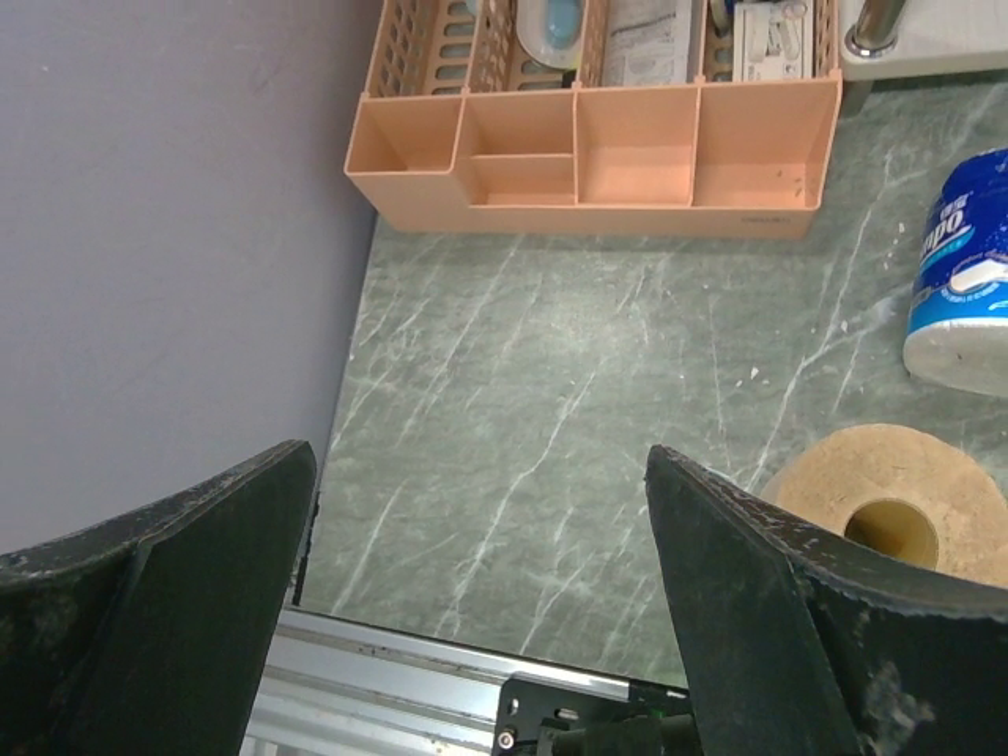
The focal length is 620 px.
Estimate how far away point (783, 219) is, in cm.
41.8
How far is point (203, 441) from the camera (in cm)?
38.8
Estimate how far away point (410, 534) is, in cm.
45.6
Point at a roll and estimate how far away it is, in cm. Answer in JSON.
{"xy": [956, 331], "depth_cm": 32.2}
